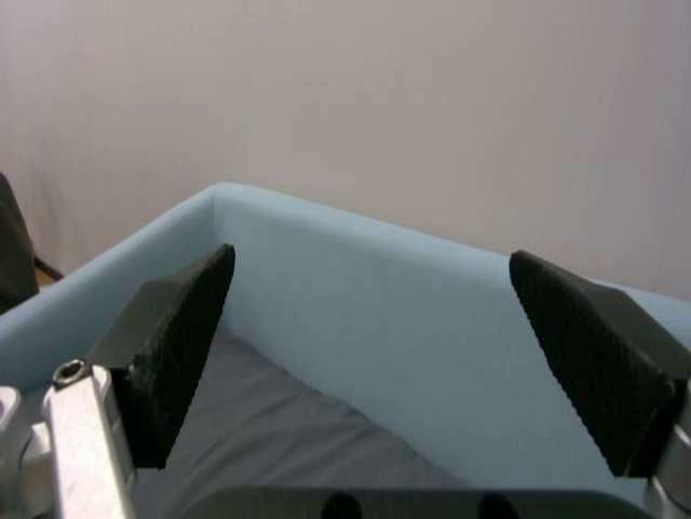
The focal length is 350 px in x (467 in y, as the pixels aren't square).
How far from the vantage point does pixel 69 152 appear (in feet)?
6.03

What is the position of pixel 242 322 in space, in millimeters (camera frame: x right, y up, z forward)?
(-321, -146, 1133)

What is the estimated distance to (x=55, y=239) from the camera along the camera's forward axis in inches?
82.08

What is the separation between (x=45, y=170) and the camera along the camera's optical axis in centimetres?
202.6

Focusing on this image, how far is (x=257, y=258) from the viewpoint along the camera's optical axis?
1.05 m

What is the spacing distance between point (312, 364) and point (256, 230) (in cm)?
33.8

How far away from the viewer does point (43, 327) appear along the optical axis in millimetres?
770

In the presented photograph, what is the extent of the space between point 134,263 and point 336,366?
0.57m

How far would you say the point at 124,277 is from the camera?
0.90 meters

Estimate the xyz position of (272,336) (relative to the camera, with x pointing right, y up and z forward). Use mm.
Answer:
(-210, -169, 1064)

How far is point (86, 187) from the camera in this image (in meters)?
1.78

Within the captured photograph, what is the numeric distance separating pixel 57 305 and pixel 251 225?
482 millimetres

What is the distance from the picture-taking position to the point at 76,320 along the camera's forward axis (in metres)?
0.82

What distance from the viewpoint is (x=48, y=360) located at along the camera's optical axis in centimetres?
78.0

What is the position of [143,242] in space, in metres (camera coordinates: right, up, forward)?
(-0.527, 0.039, 0.924)
